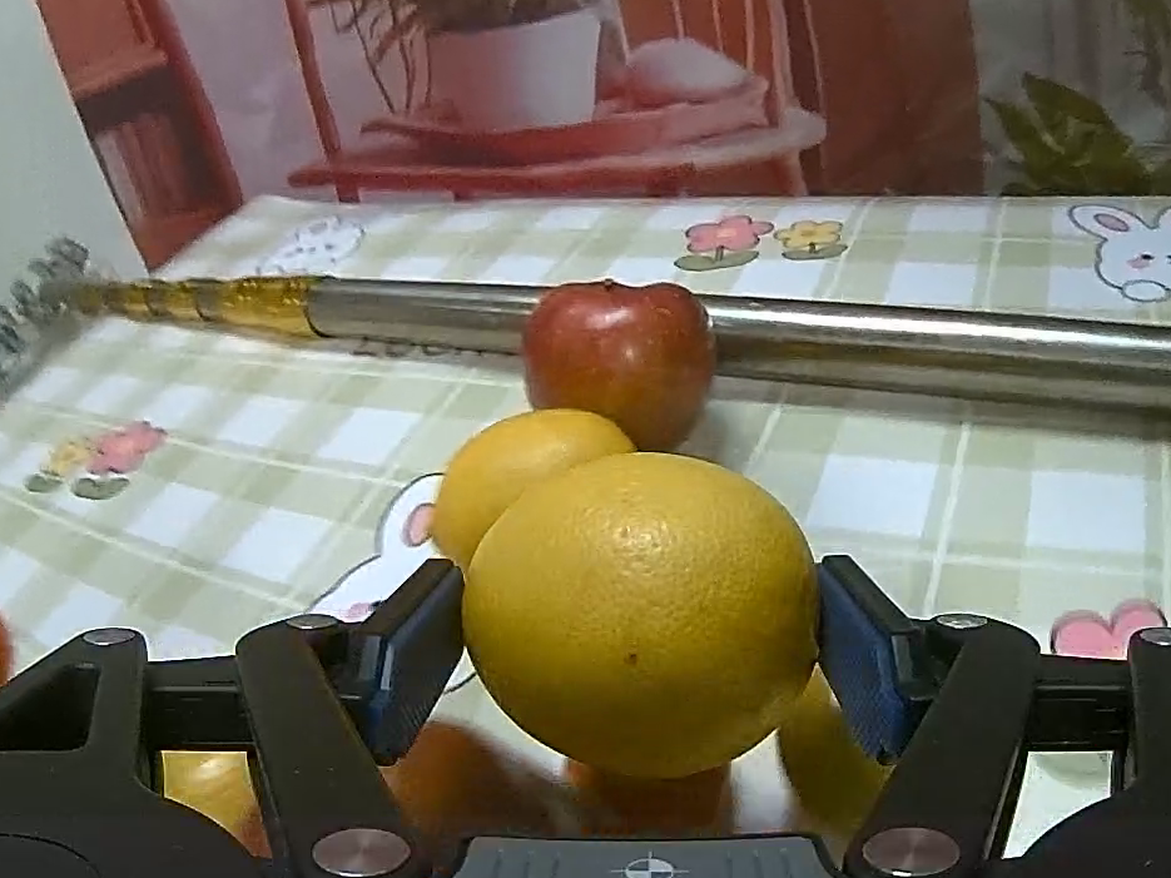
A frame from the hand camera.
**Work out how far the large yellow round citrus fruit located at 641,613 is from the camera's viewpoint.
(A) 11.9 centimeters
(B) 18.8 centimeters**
(A)

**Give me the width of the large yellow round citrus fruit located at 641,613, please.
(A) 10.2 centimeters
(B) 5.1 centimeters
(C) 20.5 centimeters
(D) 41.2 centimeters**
(B)

